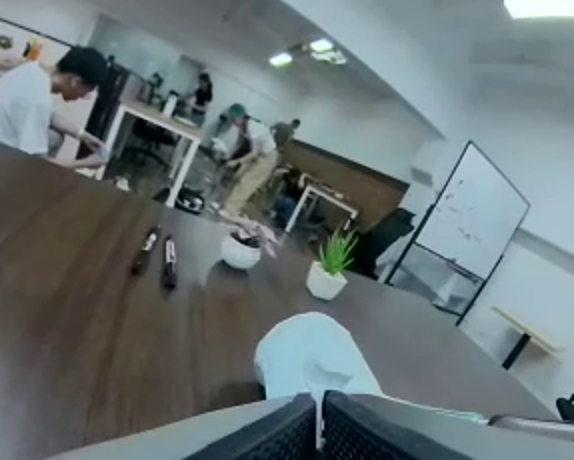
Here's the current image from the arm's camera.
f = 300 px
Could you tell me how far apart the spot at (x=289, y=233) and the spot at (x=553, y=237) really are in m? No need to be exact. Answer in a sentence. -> The direct distance between the spot at (x=289, y=233) and the spot at (x=553, y=237) works out to 2.9 m.
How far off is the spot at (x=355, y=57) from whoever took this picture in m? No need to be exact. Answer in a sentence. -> In this image, the depth of the spot at (x=355, y=57) is roughly 2.7 m.
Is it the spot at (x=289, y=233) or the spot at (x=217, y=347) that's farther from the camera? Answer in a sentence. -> Depth comparison of the spot at (x=289, y=233) and the spot at (x=217, y=347): the farther is the spot at (x=289, y=233).
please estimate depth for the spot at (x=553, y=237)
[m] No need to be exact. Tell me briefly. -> The spot at (x=553, y=237) is at a depth of 2.2 m.
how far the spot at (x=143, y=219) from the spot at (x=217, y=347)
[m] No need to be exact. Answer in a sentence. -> The segment joining the spot at (x=143, y=219) and the spot at (x=217, y=347) has a length of 0.3 m.
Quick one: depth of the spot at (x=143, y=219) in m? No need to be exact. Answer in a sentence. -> Looking through the camera, the spot at (x=143, y=219) is about 0.5 m away.
